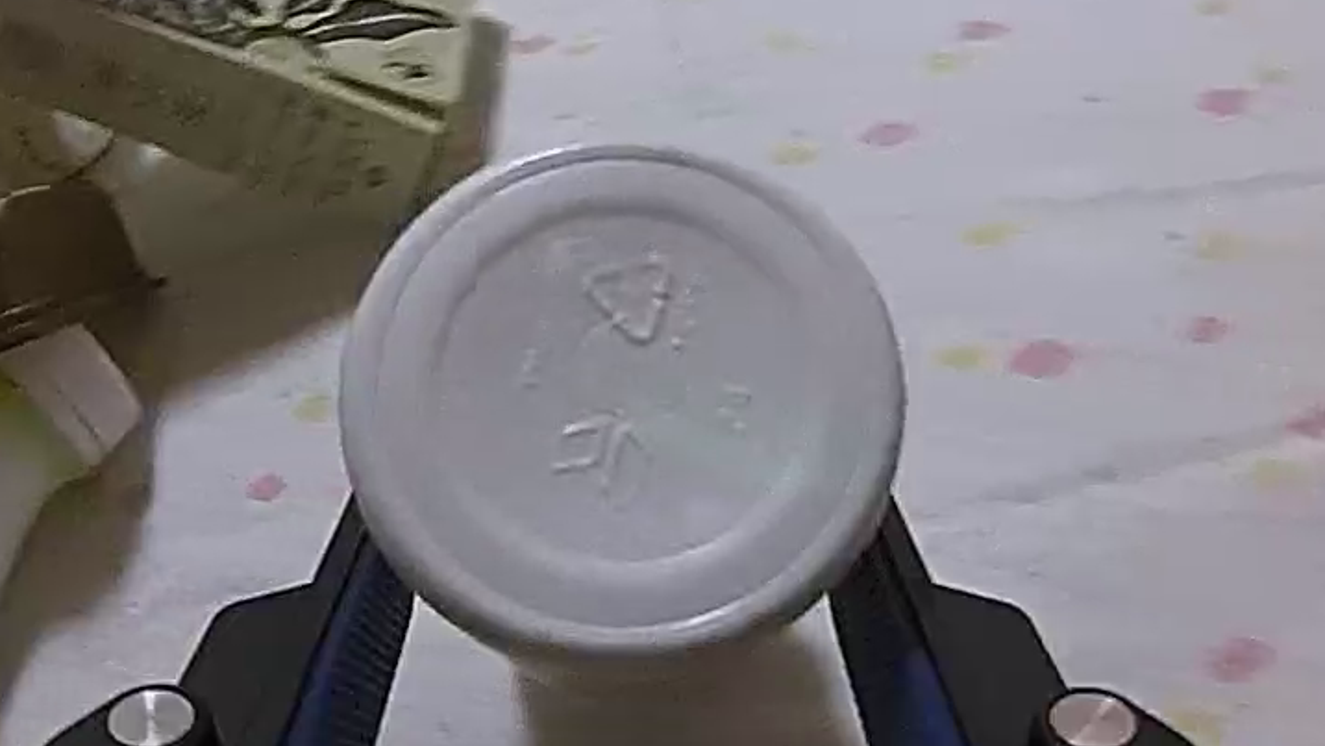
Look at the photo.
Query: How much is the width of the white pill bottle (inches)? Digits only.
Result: 2
